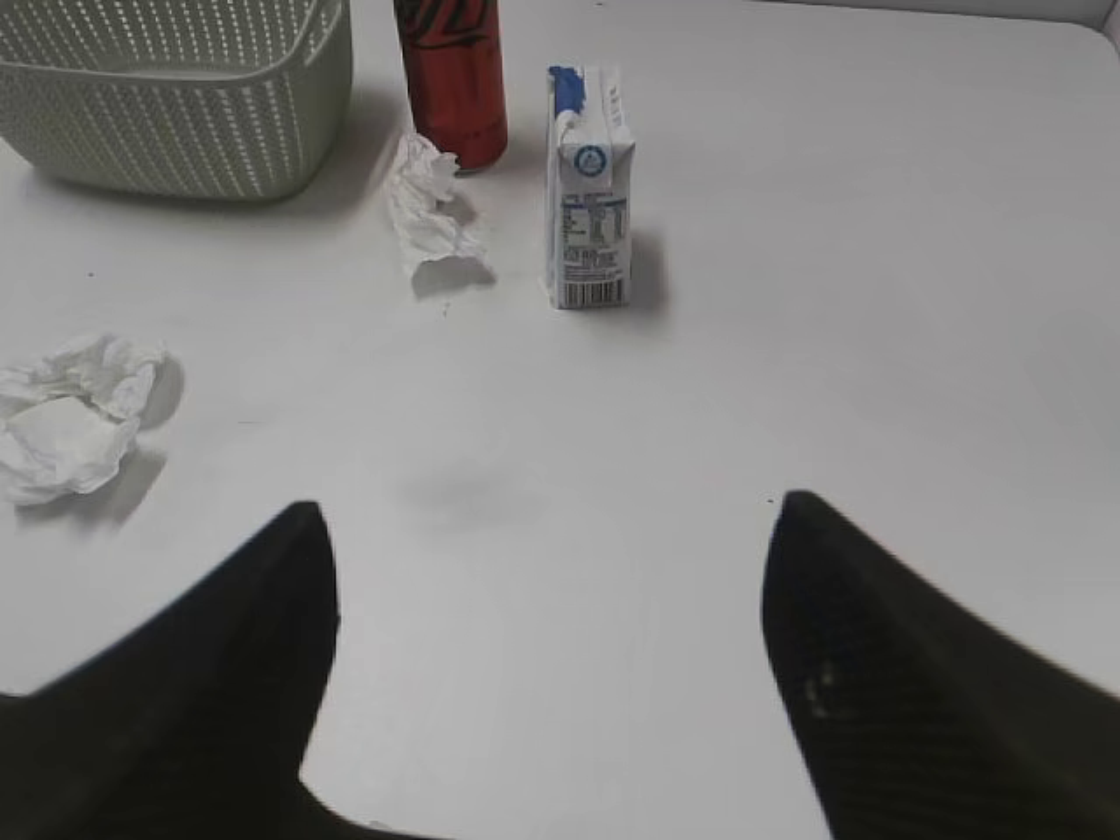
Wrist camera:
Query: Am I right that the milk is wider than 90 mm?
Result: Nope.
Query: What's the real length of the milk, longest dimension, in mm?
Result: 118 mm.
Query: Estimate the distance between the camera and the milk. In mm, please.
Result: 386 mm.
